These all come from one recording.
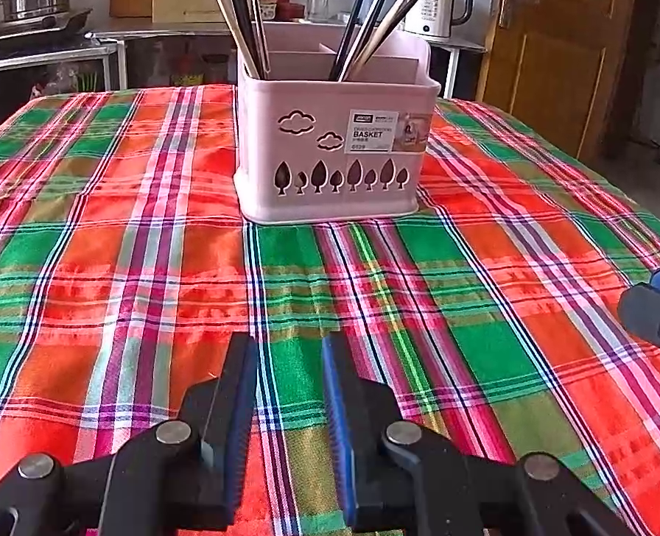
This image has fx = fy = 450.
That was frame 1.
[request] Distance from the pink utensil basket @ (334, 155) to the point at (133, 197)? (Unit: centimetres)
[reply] ~16.5cm
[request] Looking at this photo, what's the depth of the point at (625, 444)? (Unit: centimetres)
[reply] ~19.9cm
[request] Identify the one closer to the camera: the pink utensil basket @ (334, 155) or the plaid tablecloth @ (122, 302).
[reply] the plaid tablecloth
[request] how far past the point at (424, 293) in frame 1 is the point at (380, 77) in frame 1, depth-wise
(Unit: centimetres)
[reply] ~5.1cm
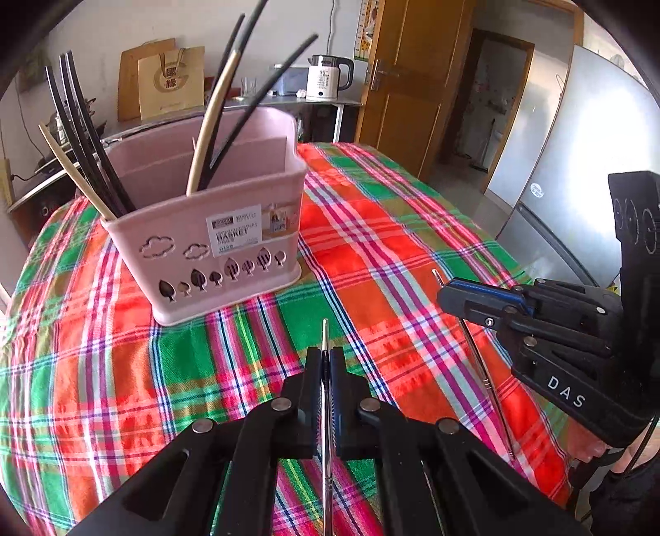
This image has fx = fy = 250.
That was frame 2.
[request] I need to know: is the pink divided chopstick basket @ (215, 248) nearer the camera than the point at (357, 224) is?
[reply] yes
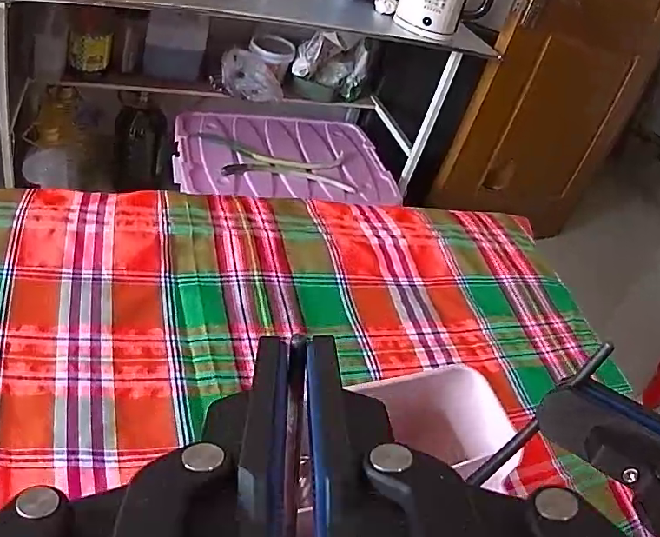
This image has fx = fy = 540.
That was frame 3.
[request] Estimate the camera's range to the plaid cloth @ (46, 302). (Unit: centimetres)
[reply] ~38.2cm
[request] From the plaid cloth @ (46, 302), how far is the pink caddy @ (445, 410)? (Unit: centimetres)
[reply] ~30.7cm
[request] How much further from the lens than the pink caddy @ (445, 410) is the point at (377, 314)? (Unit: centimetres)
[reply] ~20.0cm
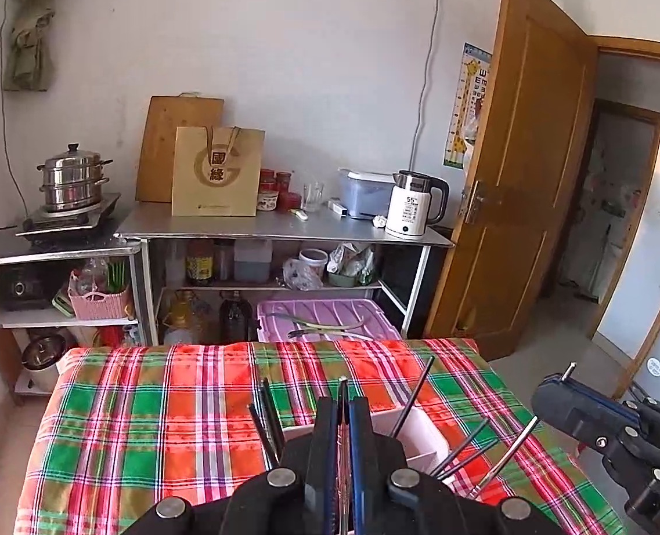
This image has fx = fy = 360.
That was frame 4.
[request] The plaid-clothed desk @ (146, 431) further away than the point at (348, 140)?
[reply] no
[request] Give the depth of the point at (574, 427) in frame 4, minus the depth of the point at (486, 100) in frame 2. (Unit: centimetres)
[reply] -211.0cm
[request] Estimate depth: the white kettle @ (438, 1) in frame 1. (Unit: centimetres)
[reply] ~114.8cm
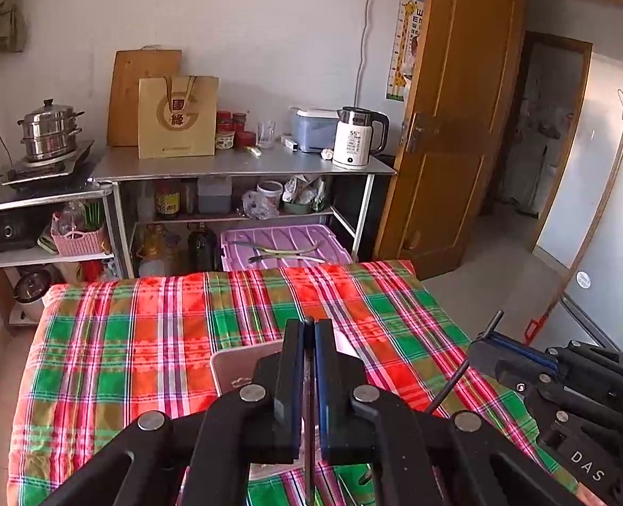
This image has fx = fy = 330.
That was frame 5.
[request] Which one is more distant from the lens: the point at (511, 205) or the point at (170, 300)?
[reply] the point at (511, 205)
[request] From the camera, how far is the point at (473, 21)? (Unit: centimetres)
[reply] ~108.0cm
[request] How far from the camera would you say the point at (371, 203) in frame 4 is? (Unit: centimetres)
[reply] ~144.0cm
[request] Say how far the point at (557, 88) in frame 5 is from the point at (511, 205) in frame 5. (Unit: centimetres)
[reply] ~148.6cm
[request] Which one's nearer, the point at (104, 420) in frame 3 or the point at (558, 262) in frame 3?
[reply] the point at (104, 420) in frame 3
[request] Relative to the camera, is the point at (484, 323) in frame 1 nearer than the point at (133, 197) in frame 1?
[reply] yes
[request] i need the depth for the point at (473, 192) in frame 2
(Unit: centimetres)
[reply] ~227.5cm
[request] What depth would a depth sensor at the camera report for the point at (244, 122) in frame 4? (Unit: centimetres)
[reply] ~137.4cm
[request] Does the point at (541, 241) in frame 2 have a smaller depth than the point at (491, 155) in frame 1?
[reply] no
